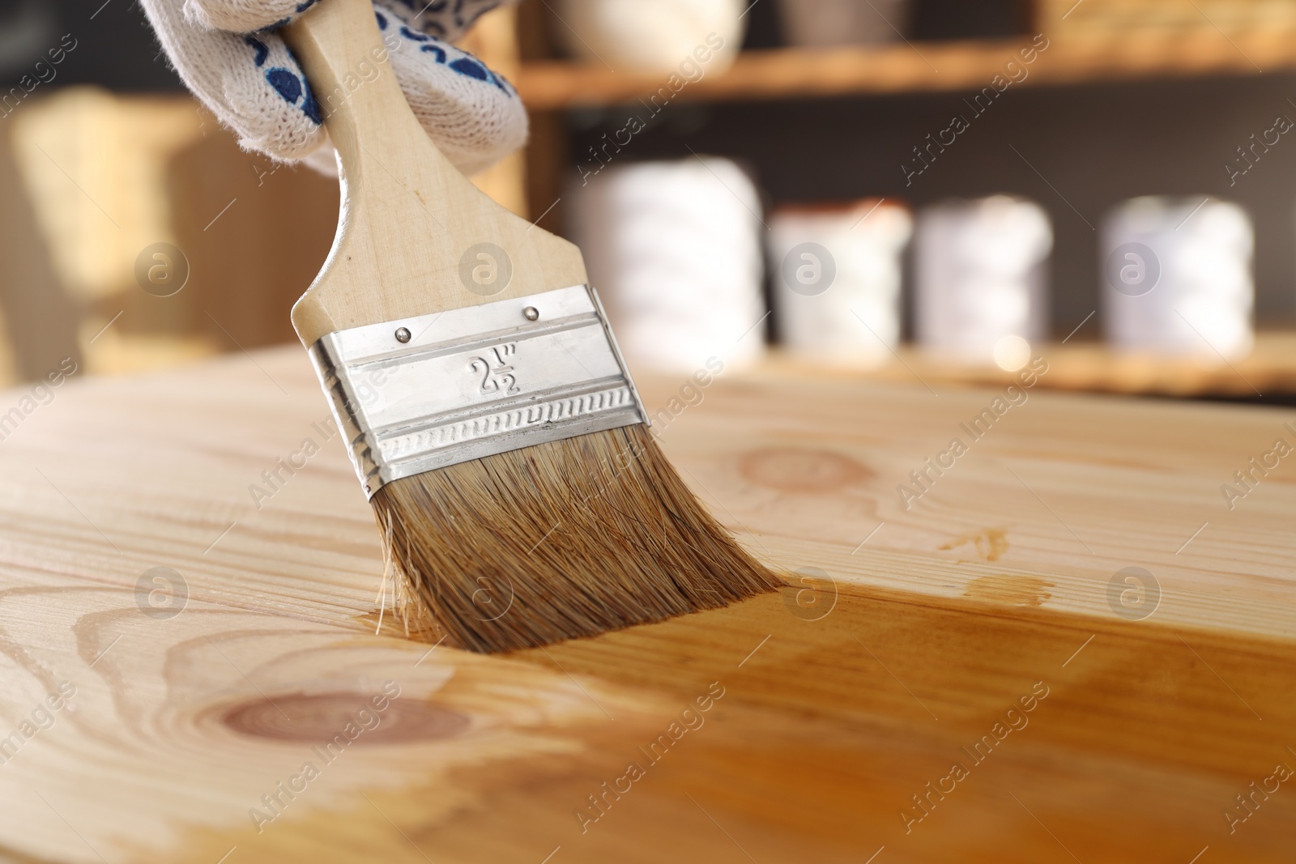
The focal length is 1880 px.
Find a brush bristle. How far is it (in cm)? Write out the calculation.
Location: (557, 544)
Edge pixels: (386, 548), (764, 568)
Apparent size = sqrt((764 - 386)^2 + (568 - 548)^2) = 379 px
True size: about 8.1 cm
Distance = focal length * true size / apparent size = 1880 * 8.1 / 379 = 40.2 cm
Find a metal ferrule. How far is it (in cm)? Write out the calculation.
Location: (473, 384)
Edge pixels: (330, 404), (621, 360)
Apparent size = sqrt((621 - 330)^2 + (404 - 360)^2) = 294 px
True size: about 6.4 cm
Distance = focal length * true size / apparent size = 1880 * 6.4 / 294 = 40.9 cm
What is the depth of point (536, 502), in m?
0.41
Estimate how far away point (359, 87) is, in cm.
43.2
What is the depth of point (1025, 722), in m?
0.34
